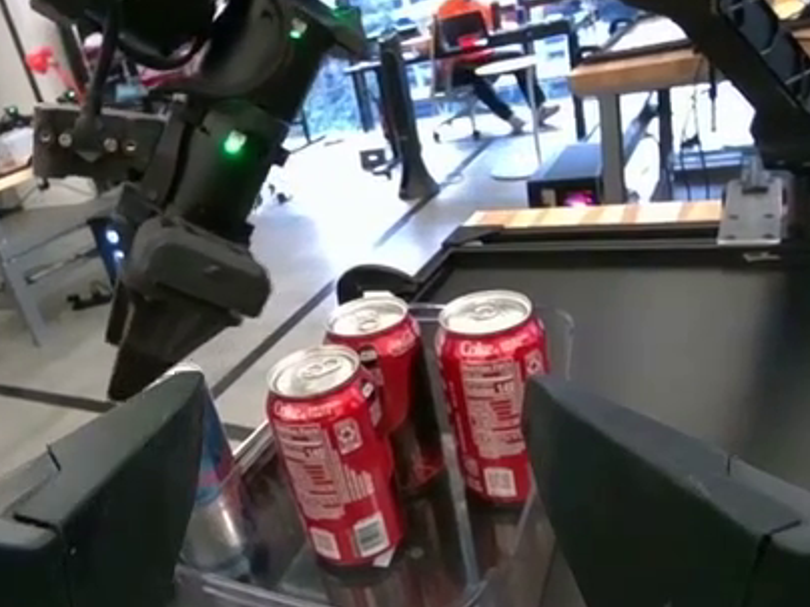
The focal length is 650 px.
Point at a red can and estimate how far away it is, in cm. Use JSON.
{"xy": [323, 395], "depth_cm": 34.4}
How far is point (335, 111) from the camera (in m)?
4.824
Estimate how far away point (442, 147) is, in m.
4.022
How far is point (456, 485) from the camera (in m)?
0.436
